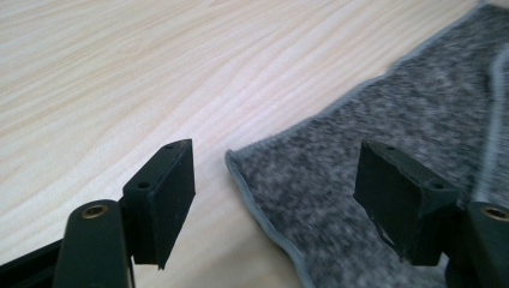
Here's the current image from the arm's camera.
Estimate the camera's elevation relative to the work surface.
About 5.9 in.
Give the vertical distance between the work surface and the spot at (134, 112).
About 0.0 in.
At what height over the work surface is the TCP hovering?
About 1.8 in.
